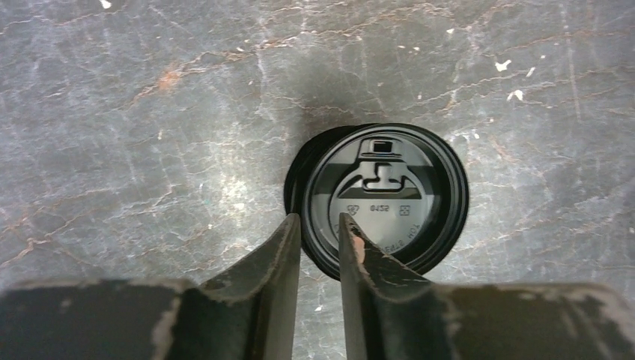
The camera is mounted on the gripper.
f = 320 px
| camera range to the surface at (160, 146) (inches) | 8.7 |
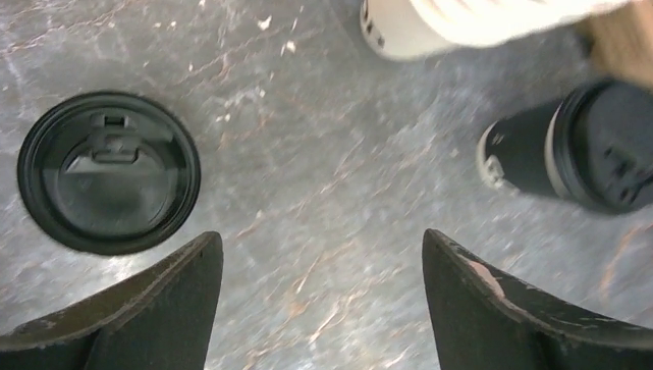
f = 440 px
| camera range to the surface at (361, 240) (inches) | 13.7 |
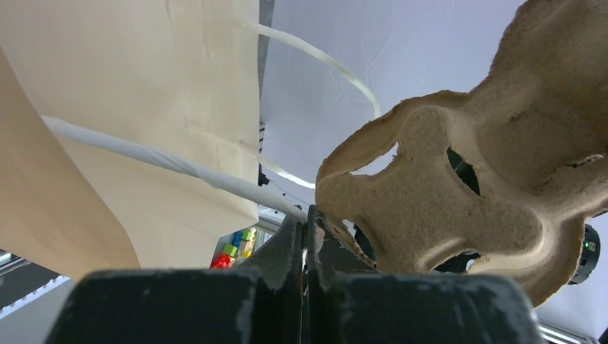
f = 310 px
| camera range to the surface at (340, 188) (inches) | 4.9 |
